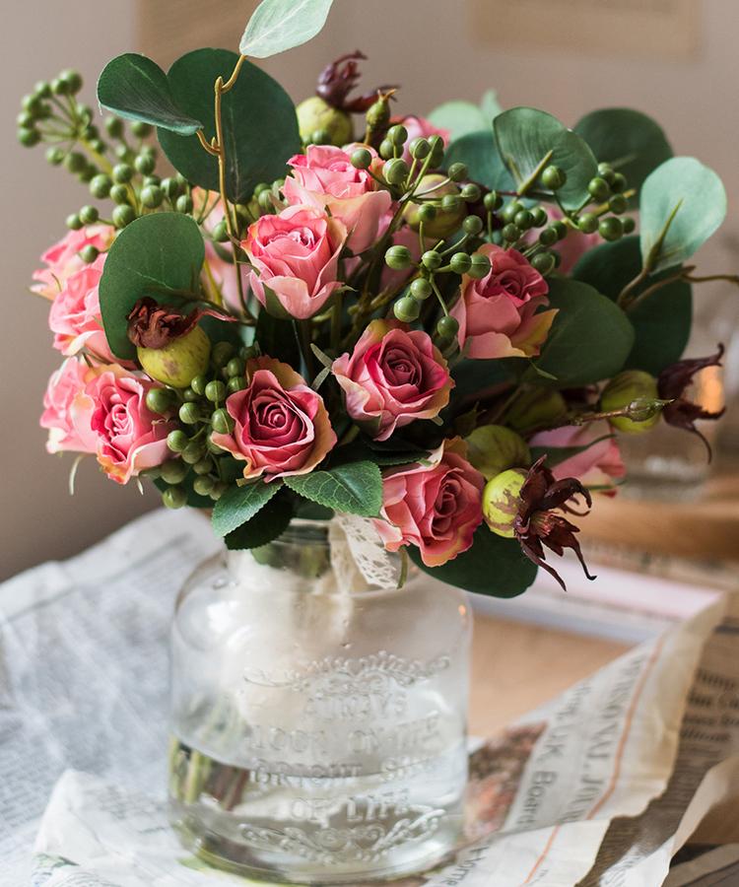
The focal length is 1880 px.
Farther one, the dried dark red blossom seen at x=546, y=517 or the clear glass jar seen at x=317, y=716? The clear glass jar
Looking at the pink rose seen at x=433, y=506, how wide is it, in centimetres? 4.4 cm
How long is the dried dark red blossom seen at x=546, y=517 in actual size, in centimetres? 4.7 cm
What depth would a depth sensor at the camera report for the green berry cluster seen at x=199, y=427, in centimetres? 69.6 cm
